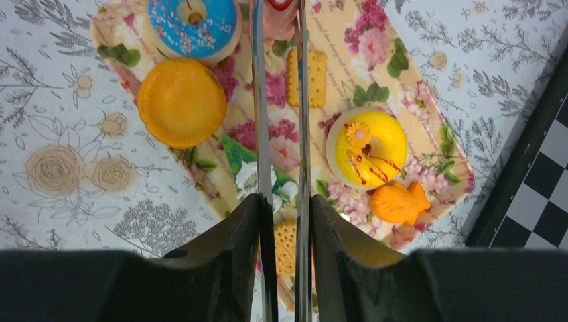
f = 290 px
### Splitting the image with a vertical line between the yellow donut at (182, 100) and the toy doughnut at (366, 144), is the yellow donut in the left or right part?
left

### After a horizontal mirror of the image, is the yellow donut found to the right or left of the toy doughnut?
right

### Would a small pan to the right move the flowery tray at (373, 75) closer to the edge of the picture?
no

